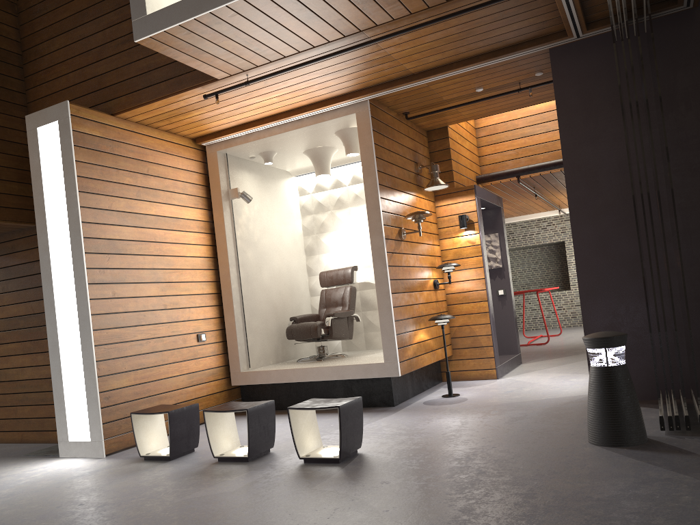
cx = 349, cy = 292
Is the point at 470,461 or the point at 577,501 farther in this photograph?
the point at 470,461

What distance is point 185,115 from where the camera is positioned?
5881mm

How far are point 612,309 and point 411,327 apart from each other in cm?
196

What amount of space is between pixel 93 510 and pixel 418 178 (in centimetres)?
482

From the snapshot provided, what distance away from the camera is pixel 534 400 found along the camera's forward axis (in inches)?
217

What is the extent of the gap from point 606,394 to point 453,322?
142 inches

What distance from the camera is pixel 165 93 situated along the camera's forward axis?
211 inches

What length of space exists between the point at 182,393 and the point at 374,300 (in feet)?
9.00

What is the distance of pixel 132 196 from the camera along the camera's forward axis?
576 centimetres

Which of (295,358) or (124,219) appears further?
(295,358)

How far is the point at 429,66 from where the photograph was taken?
5.34 meters

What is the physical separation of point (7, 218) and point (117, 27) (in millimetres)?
2108

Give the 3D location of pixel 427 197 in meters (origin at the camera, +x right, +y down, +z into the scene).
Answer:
(0.92, -1.12, 7.15)

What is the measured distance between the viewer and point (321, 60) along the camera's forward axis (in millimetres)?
4751

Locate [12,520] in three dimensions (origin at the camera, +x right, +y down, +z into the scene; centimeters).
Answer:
(-201, 136, 360)

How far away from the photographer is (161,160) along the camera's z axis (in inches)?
243

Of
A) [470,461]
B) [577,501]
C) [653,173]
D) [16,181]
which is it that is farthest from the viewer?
[16,181]

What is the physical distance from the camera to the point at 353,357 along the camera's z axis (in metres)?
6.92

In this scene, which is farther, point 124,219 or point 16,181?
point 16,181

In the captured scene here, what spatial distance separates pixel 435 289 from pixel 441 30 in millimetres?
3107

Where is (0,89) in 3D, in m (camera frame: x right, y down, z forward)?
(-3.44, -2.00, 5.95)

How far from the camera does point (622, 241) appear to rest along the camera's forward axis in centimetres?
502

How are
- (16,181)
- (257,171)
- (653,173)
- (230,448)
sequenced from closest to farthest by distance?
(653,173)
(230,448)
(16,181)
(257,171)
